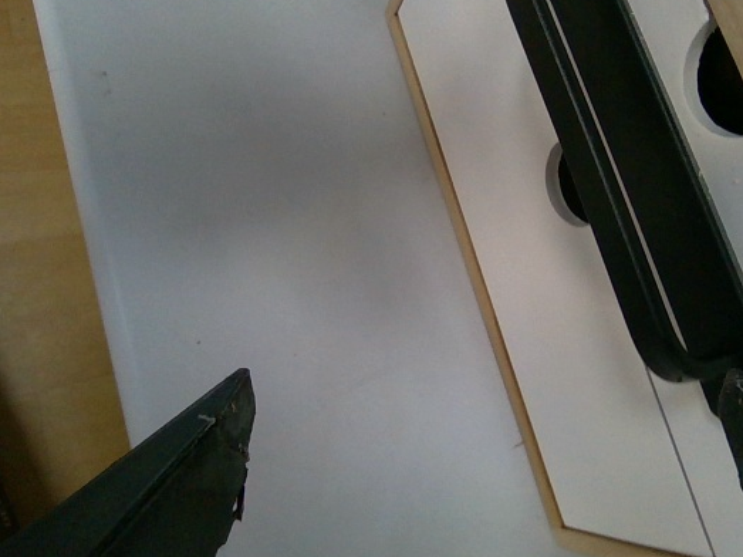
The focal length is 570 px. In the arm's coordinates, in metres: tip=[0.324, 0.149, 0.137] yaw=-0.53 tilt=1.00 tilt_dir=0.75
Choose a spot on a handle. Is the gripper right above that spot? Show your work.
Handle: pixel (615, 181)
Spot straight below the gripper: (269, 456)
Offset right in the image: about 0.071 m
Offset up in the image: about 0.077 m
Image right, in the arm's axes = (cos(yaw), sin(yaw)) = (cos(-0.53), sin(-0.53)) = (0.863, -0.506)
Image up, in the arm's axes = (-sin(yaw), cos(yaw)) = (0.506, 0.863)
Move = offset right * image right + offset up * image up = 0.071 * (0.863, -0.506) + 0.077 * (0.506, 0.863) = (0.100, 0.031) m
New position = tip + move = (0.324, 0.149) + (0.100, 0.031) = (0.424, 0.180) m
Distance to move = sqrt(0.100^2 + 0.031^2) = 0.105 m
Lined up (within 0.02 m)? 0.105 >= 0.02, so no
